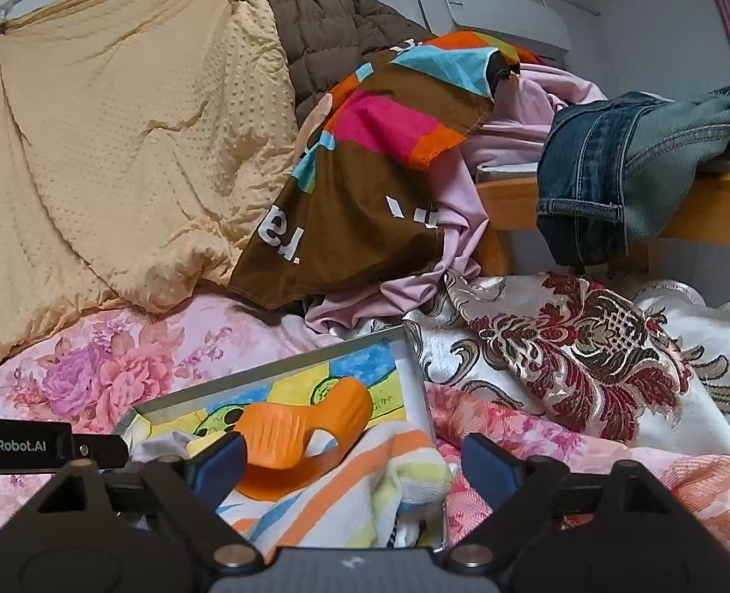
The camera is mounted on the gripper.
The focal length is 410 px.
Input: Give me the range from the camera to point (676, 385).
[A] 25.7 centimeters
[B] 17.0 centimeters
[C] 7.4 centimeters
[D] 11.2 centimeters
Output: [B] 17.0 centimeters
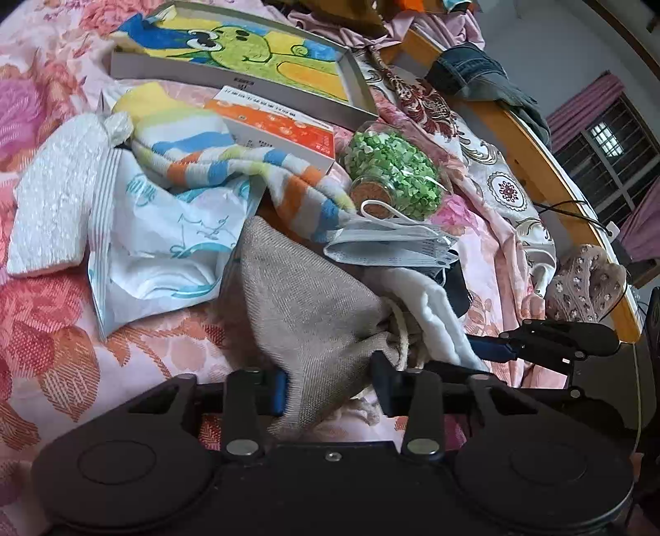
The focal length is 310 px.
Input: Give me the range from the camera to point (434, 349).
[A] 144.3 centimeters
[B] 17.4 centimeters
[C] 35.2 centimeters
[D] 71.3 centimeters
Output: [B] 17.4 centimeters
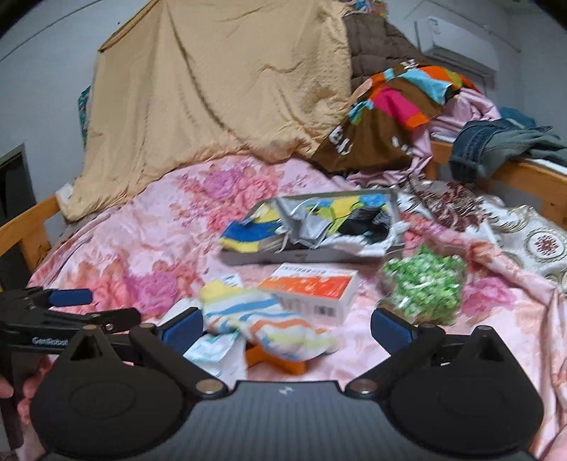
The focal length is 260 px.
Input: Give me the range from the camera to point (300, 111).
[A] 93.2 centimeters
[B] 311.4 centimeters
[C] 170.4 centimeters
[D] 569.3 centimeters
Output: [A] 93.2 centimeters
